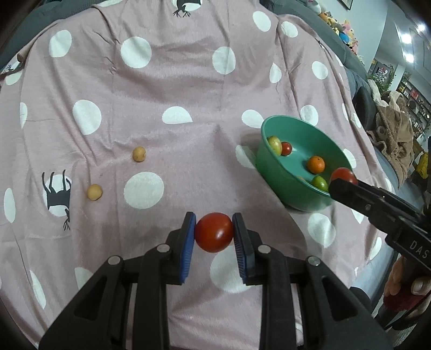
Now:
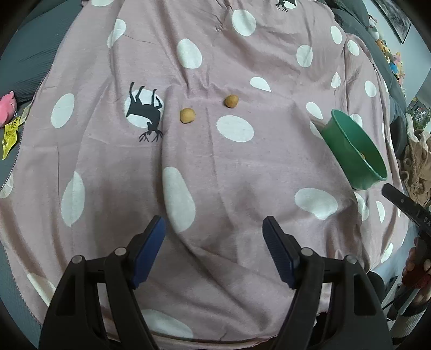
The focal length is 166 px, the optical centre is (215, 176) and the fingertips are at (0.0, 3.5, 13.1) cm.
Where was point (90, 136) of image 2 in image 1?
[29, 236]
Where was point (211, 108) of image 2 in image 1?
[120, 170]
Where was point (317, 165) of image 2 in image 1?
[248, 208]
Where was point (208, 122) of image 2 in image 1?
[115, 193]
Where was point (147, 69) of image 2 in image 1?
[52, 151]
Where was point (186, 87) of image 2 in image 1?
[92, 154]
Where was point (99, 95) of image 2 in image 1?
[26, 189]
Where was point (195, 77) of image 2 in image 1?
[96, 141]
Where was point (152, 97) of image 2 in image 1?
[62, 180]
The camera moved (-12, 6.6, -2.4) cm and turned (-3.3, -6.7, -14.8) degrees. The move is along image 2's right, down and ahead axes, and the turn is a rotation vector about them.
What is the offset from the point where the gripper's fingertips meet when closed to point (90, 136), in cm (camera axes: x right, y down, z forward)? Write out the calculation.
Match in image 1: (29, 236)
Lens distortion: too large to triangulate
Estimated depth ≈ 17.5 cm
Right of the camera ≈ -17.2 cm
Down from the camera ≈ -5.4 cm
Offset = (right, down, depth) − fingertips = (-17.2, -5.4, 17.5) − (0.0, 3.5, 13.1) = (-17.2, -8.9, 4.4) cm
Between the fingers? no
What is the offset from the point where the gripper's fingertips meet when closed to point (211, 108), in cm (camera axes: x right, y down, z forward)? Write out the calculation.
Match in image 1: (120, 170)
Lens distortion: too large to triangulate
Estimated depth ≈ 29.7 cm
Right of the camera ≈ -0.8 cm
Down from the camera ≈ -12.9 cm
Offset = (right, down, depth) − fingertips = (-0.8, -12.9, 29.7) − (0.0, 3.5, 13.1) = (-0.8, -16.4, 16.6) cm
Between the fingers? no
